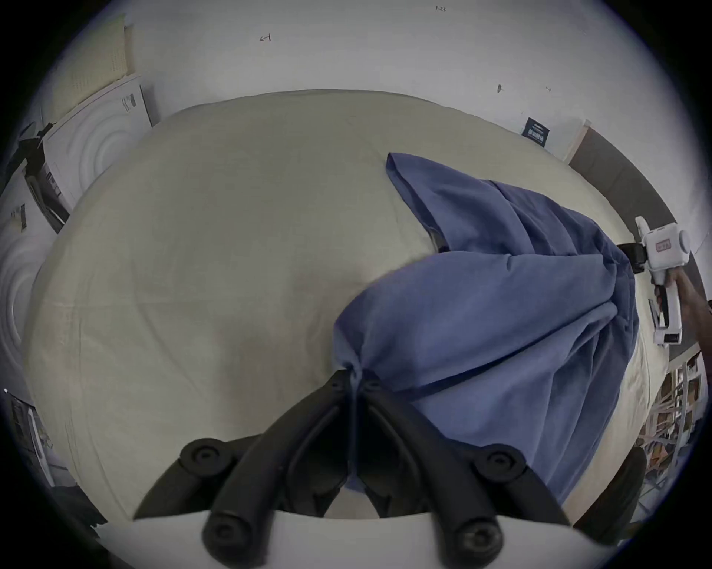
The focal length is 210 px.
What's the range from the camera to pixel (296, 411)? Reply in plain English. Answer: That's 7.2 centimetres.
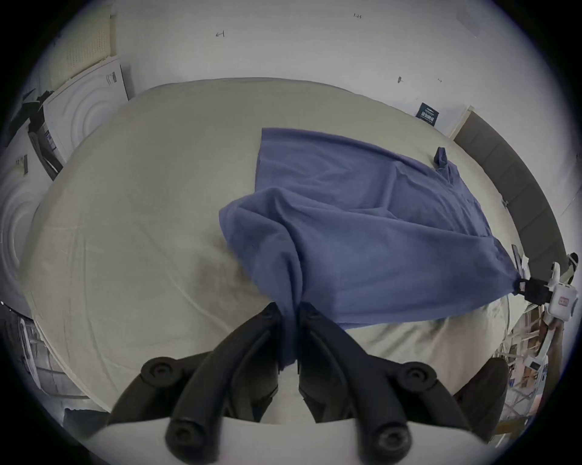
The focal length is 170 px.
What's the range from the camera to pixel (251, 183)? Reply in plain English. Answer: That's 21.6 centimetres.
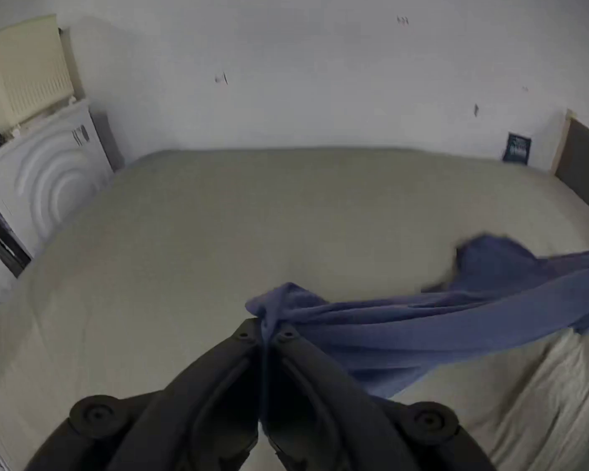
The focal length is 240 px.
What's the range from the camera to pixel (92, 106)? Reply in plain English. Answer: That's 73.4 centimetres.
